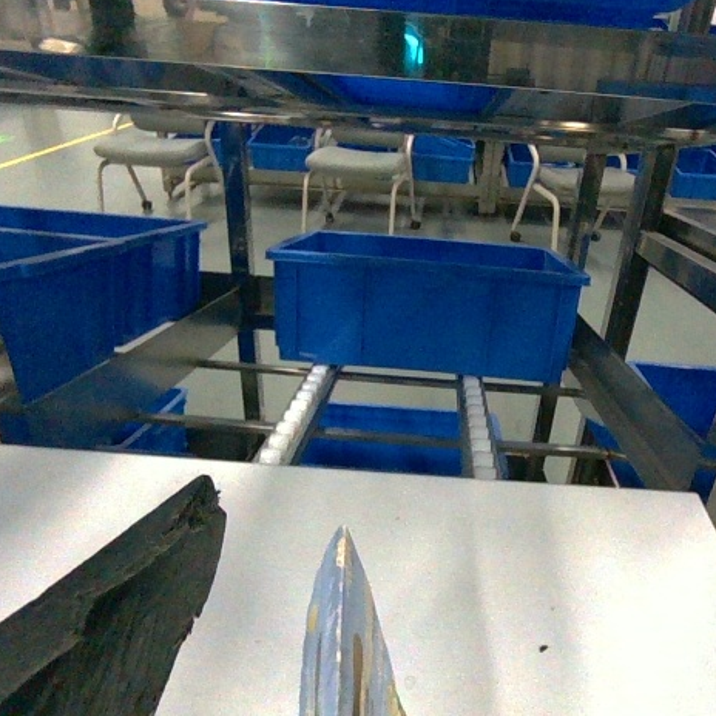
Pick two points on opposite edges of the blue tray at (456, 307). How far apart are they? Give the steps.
True span ~ 44.3 cm
Edges: (275, 292), (575, 317)
Apparent span = sqrt((575 - 275)**2 + (317 - 292)**2) = 301 px
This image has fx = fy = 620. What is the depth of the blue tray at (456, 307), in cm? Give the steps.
Depth = focal length * true span / apparent span = 620 * 44.3 / 301 = 91.2 cm
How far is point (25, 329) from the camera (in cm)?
67.7
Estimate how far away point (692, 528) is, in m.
0.48
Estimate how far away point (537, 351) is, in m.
0.93
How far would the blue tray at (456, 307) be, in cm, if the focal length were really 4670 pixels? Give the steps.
Depth = focal length * true span / apparent span = 4670 * 44.3 / 301 = 687.3 cm
